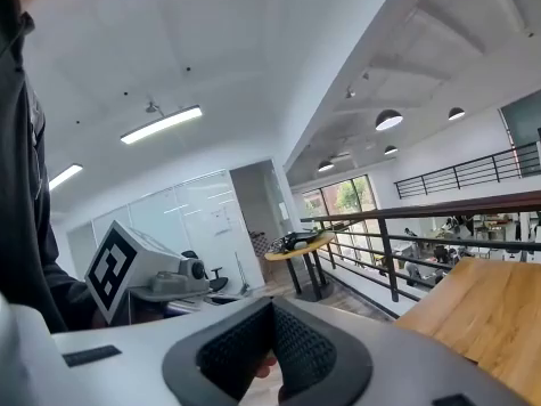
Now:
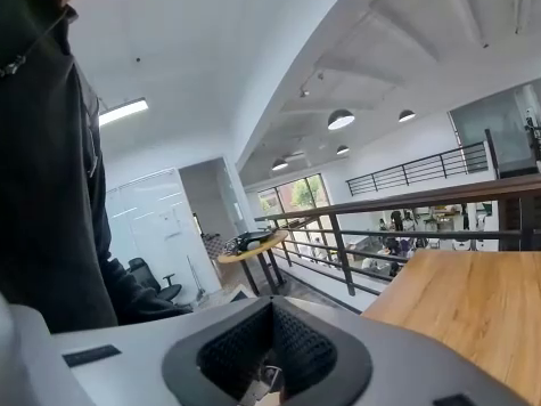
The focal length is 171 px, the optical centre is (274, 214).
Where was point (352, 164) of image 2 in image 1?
[400, 165]
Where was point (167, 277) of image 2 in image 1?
[215, 270]
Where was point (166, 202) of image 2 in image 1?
[217, 200]
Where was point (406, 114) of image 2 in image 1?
[455, 112]
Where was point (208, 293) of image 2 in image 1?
[252, 288]
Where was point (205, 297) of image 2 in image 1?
[249, 291]
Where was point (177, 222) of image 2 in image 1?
[227, 220]
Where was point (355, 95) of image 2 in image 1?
[402, 93]
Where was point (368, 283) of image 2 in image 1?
[412, 290]
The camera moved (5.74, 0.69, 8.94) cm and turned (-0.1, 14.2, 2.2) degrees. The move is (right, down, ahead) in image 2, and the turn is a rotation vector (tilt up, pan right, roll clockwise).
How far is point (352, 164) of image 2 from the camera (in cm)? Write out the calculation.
Same point in image 1: (400, 165)
Lens distortion: too large to triangulate
Depth ≈ 714.3 cm
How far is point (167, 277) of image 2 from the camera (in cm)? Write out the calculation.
Same point in image 1: (215, 270)
Lens distortion: too large to triangulate
Depth ≈ 248.2 cm
